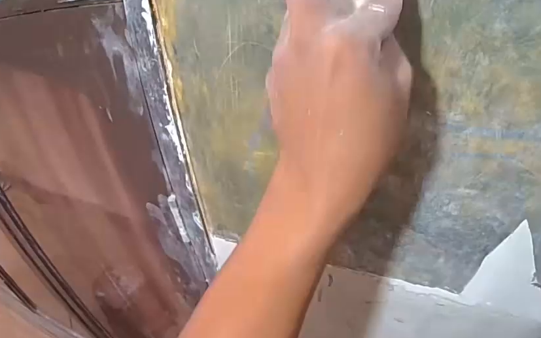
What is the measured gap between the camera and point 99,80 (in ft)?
1.430

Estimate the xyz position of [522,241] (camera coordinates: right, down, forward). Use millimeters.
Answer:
(228, 62, 310)

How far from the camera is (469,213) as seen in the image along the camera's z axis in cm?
32.0

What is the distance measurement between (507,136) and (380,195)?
0.129m

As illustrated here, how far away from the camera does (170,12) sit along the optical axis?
12.42 inches

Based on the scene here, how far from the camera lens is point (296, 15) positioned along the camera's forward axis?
0.201 metres

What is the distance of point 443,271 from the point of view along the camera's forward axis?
1.250 feet

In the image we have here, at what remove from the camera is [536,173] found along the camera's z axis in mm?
264

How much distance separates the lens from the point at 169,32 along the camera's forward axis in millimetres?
330

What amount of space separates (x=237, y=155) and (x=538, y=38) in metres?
0.285

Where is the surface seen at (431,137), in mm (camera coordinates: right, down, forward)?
(122, -26, 291)

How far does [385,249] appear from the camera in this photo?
15.61 inches

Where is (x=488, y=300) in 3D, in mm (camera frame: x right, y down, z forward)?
(237, 142, 378)

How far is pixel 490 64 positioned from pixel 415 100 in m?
0.063

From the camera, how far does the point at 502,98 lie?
0.800 feet
